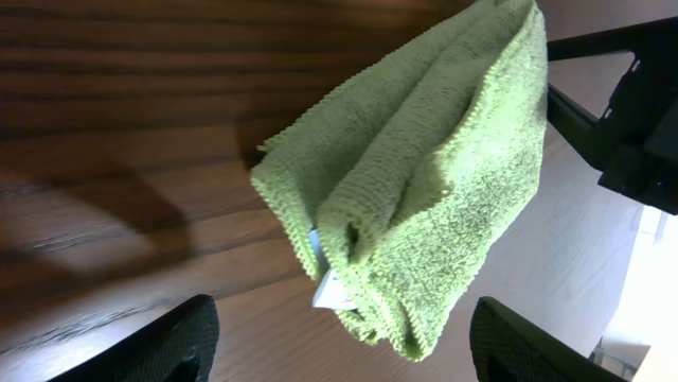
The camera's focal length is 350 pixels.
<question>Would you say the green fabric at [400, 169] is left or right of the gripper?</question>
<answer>right</answer>
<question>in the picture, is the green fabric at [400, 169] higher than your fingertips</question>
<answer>yes</answer>
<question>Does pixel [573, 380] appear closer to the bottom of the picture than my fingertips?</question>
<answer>yes</answer>
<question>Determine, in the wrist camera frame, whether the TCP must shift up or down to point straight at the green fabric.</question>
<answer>up</answer>
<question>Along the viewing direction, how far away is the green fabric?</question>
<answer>approx. 104 mm</answer>
